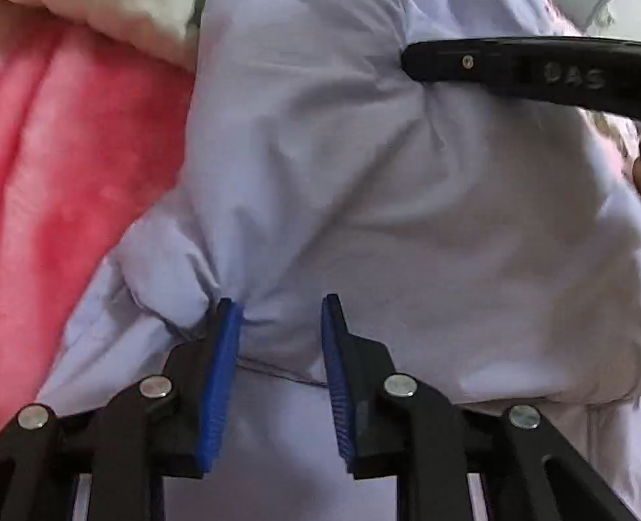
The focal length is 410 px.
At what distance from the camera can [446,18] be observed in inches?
7.40

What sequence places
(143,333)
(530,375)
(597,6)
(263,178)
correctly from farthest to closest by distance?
(597,6), (530,375), (263,178), (143,333)

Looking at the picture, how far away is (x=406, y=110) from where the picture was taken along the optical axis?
0.14 metres

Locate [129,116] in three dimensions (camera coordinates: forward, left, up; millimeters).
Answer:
(142, 75, 56)

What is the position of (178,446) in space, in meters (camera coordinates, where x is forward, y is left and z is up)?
(0.066, 0.025, -0.034)

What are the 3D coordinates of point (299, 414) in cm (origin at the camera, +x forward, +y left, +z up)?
(11.9, 0.6, -4.7)

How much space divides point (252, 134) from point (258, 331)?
60mm

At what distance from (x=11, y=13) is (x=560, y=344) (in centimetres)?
28.8

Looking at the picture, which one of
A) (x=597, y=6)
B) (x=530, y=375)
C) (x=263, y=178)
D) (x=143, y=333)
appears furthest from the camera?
(x=597, y=6)

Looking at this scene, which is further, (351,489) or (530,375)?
(530,375)

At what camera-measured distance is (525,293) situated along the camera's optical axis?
0.478 feet

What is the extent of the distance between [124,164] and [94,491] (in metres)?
0.12

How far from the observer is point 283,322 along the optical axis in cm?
12.5

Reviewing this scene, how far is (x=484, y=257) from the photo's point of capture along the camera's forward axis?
0.14 metres

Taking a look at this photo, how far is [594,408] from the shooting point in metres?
0.17

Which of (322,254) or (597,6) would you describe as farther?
(597,6)

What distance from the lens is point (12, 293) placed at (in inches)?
4.08

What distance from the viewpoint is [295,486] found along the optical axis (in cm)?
10.7

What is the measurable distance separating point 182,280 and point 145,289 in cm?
1.1

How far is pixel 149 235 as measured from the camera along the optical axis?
10.9 centimetres

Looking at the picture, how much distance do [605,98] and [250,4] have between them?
4.90 inches

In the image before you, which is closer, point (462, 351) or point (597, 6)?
point (462, 351)

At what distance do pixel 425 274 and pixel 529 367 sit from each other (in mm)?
60
